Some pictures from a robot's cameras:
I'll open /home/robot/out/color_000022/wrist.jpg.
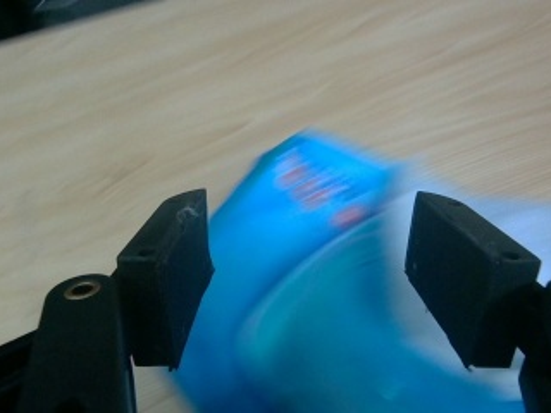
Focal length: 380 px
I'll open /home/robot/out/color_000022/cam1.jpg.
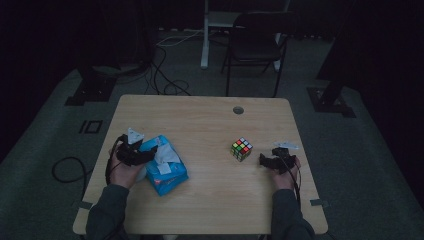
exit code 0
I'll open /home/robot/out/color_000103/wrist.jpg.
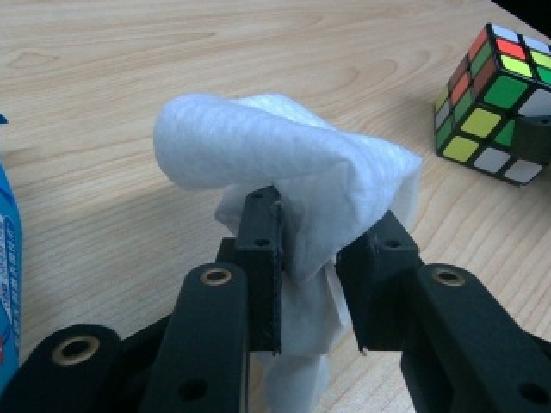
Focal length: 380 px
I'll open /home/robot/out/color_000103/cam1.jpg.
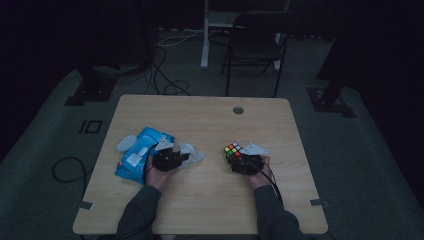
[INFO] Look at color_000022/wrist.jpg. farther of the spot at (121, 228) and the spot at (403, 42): spot at (403, 42)
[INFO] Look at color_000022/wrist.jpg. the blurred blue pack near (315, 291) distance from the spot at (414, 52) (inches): 8.5
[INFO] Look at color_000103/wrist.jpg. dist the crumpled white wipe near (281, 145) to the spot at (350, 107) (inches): 5.8
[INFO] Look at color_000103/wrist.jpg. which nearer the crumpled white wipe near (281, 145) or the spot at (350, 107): crumpled white wipe near (281, 145)
